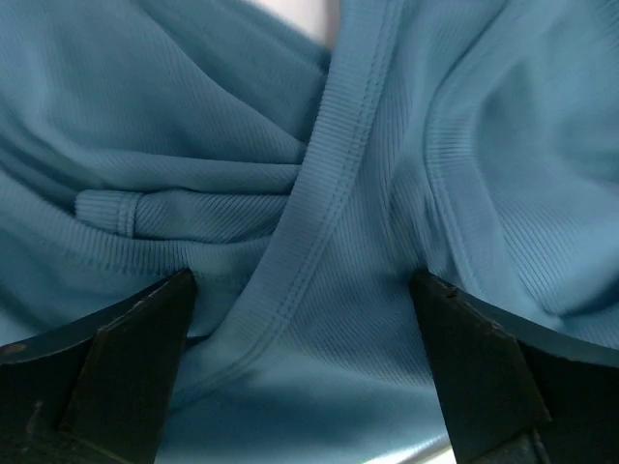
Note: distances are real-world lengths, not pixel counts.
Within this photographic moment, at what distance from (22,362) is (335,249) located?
0.093m

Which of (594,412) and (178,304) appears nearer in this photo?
(594,412)

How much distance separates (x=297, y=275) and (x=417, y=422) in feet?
0.249

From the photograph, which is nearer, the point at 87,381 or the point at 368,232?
the point at 87,381

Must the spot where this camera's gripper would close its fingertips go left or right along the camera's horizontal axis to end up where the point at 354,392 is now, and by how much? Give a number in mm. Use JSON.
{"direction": "right", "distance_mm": 19}

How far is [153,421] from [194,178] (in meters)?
0.078

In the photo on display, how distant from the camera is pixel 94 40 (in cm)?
12.6

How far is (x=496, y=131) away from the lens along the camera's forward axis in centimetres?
14.0

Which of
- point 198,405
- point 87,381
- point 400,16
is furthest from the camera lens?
point 198,405

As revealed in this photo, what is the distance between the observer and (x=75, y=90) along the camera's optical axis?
5.03 inches

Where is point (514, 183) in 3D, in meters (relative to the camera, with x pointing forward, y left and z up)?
(0.141, -0.077, 0.020)

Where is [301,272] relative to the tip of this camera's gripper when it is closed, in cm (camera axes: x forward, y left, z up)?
(-1.5, 0.2, 0.6)

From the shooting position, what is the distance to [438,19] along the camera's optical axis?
0.408 feet

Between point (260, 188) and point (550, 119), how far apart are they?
0.367 feet

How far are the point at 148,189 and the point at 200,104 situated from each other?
0.035m

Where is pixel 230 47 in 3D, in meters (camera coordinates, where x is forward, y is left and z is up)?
(0.127, 0.027, 0.064)

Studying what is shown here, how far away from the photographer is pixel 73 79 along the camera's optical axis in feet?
0.419

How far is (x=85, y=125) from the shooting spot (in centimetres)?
12.9

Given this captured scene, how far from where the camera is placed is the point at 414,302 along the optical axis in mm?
147

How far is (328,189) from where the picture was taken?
131 millimetres

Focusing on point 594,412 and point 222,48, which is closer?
point 594,412

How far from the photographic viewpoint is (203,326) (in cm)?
14.3

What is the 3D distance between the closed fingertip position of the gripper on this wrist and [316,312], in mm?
15

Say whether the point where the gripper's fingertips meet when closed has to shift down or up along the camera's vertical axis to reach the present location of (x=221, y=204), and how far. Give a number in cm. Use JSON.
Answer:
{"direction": "up", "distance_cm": 3.0}

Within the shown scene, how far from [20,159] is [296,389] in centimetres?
12.9

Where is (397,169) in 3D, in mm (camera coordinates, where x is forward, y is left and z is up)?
(131, -30, 23)

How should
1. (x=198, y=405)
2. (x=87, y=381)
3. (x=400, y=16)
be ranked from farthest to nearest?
1. (x=198, y=405)
2. (x=400, y=16)
3. (x=87, y=381)
